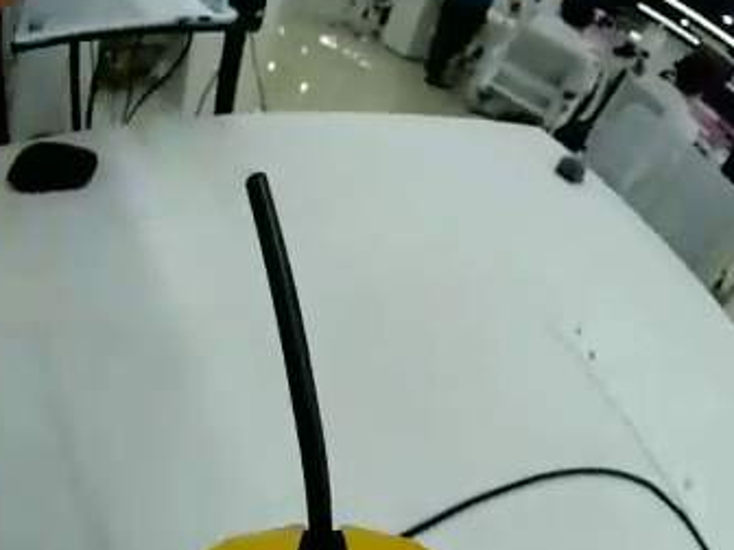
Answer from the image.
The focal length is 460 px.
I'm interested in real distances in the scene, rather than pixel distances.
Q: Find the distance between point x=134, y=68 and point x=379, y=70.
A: 1987mm
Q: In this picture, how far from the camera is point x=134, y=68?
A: 1924mm
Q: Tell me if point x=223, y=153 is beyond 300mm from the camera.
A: yep
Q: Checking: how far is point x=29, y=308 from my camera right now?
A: 291mm
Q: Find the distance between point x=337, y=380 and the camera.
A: 353mm
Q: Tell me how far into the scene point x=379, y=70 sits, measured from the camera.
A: 3376mm
